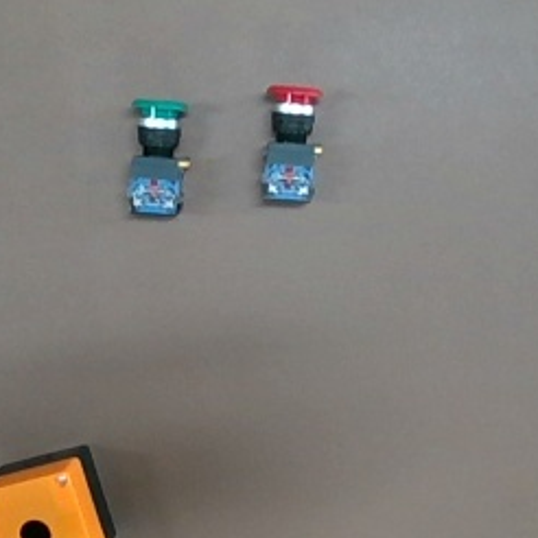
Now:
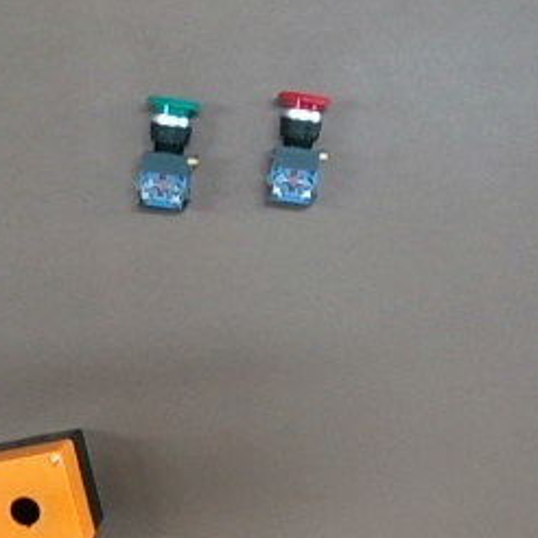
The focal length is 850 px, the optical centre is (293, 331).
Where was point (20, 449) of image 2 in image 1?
[27, 471]
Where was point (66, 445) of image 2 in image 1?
[73, 463]
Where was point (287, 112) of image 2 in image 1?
[278, 107]
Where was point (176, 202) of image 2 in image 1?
[169, 207]
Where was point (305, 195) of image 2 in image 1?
[301, 192]
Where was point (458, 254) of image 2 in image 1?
[463, 242]
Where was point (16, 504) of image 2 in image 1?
[25, 528]
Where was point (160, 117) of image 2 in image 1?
[147, 120]
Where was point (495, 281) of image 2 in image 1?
[503, 267]
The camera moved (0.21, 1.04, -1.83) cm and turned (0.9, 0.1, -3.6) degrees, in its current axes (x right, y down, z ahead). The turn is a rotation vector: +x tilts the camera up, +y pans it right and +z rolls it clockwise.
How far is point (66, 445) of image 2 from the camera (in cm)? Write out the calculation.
In image 1: (73, 463)
Lens distortion: small
With the camera's turn undone = (73, 463) rotated by (-0.9, -0.1, 3.6) degrees = (63, 463)
Parallax in y = 463 - 445 = 18 px
Pixels from centre = 463 - 331 = 132 px
Depth = (focal length * move down - pixels from centre * move ahead) / parallax = (850 * 1.04 - 132 * (-1.83)) / 18 = (884 - (-241.56)) / 18 = 1125.56 / 18 = 62.5 cm
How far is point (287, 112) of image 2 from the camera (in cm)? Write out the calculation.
In image 1: (278, 107)
Lens distortion: small
With the camera's turn undone = (278, 107) rotated by (-0.9, -0.1, 3.6) degrees = (290, 121)
Parallax in y = 121 - 112 = 9 px, too small to triangulate
Depth ≈ 59.5 cm
